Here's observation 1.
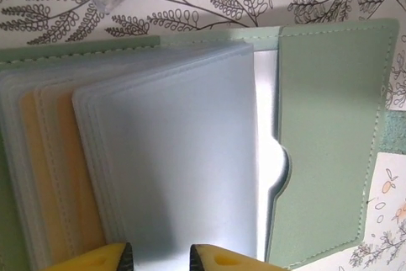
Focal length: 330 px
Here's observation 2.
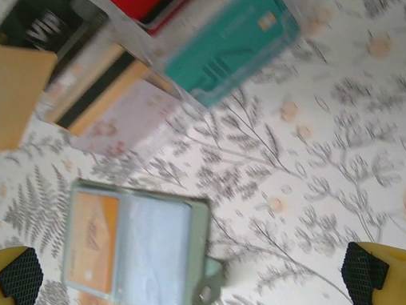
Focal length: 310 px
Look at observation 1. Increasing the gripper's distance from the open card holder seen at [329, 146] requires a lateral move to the left.
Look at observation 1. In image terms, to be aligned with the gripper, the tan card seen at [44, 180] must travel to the right.
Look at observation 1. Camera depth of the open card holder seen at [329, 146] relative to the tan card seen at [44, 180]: farther.
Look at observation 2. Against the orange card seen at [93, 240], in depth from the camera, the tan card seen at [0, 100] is closer.
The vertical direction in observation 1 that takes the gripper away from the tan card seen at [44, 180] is down.
